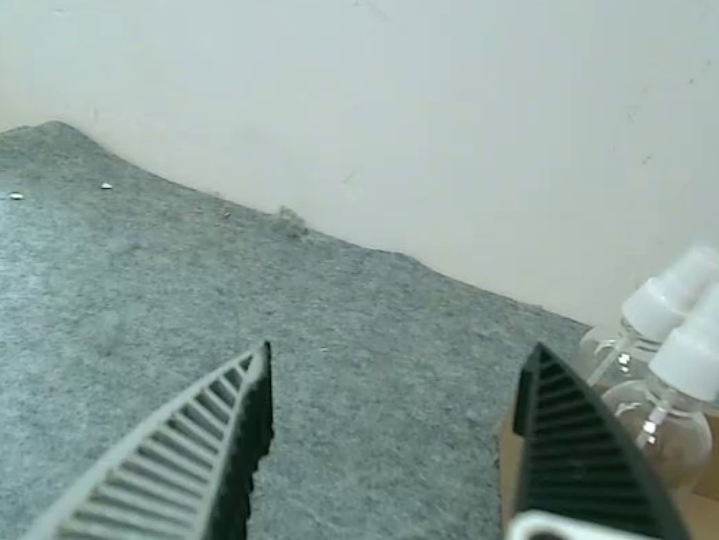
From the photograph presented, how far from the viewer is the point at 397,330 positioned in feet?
1.345

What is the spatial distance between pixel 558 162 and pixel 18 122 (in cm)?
47.2

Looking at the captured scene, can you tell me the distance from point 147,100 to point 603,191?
1.196ft

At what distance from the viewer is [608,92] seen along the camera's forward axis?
1.332 feet

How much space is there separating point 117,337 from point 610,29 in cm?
35.1

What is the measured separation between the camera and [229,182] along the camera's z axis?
0.519 metres

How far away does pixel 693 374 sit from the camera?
8.63 inches

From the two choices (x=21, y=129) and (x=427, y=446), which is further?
(x=21, y=129)

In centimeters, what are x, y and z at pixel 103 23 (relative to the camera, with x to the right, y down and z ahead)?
(-20.7, -19.9, 49.0)

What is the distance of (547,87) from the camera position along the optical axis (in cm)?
41.5

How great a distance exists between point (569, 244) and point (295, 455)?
26.5cm

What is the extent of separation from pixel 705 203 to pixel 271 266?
29.7 centimetres

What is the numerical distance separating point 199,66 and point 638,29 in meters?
0.315

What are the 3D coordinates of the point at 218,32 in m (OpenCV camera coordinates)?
(-0.108, -0.181, 0.466)

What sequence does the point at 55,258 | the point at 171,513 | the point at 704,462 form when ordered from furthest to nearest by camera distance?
the point at 55,258
the point at 704,462
the point at 171,513

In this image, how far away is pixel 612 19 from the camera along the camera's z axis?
1.272 ft

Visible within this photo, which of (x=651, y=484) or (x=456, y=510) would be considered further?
(x=456, y=510)

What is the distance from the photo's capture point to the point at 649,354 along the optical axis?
0.812ft

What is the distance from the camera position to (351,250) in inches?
19.30

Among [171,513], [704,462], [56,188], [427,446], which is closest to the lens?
[171,513]

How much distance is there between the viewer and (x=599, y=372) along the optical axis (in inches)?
10.55

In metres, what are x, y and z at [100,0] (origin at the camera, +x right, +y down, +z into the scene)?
(-0.206, -0.214, 0.482)

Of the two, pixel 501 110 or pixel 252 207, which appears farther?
pixel 252 207
